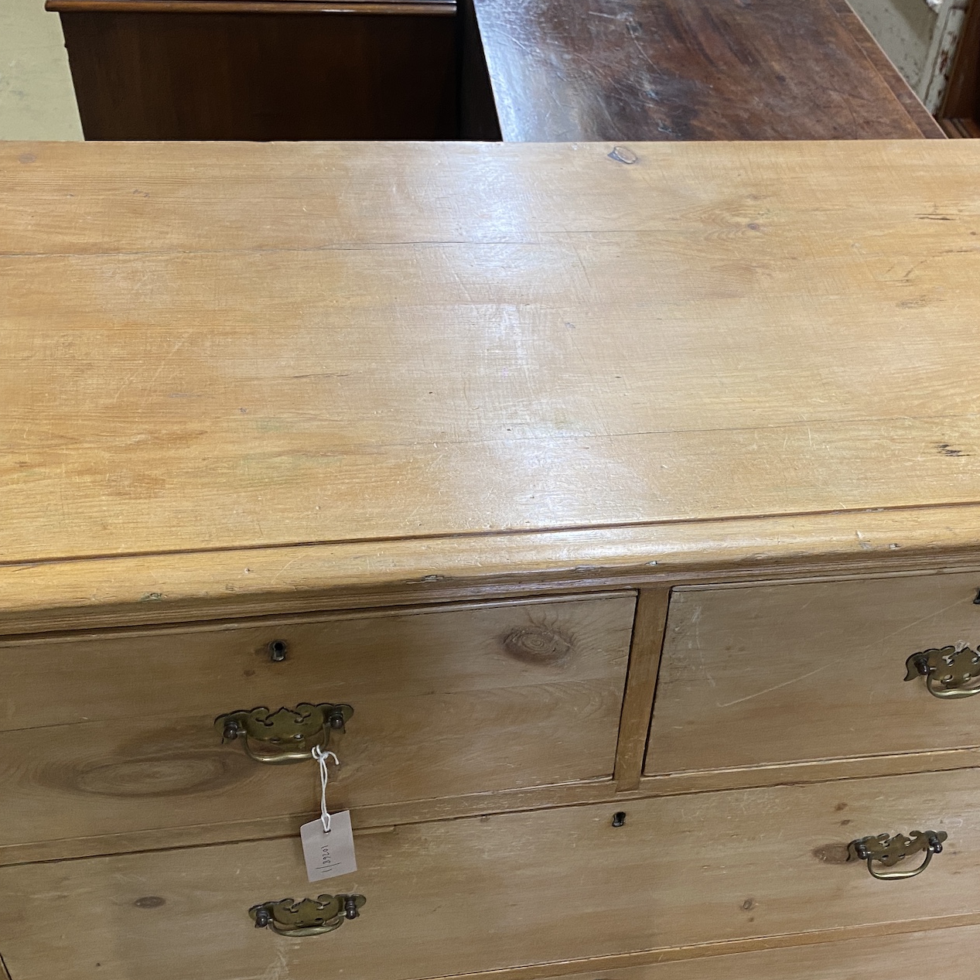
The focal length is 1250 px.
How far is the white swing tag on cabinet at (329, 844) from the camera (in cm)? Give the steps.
Endpoints: (331, 814), (341, 875)
Real span ~ 4.4 cm
Span in pixels = sqrt((341 - 331)**2 + (875 - 814)**2) = 62 px
Distance from the camera = focal length * real span / span in pixels = 1250 * 4.4 / 62 = 88.7 cm
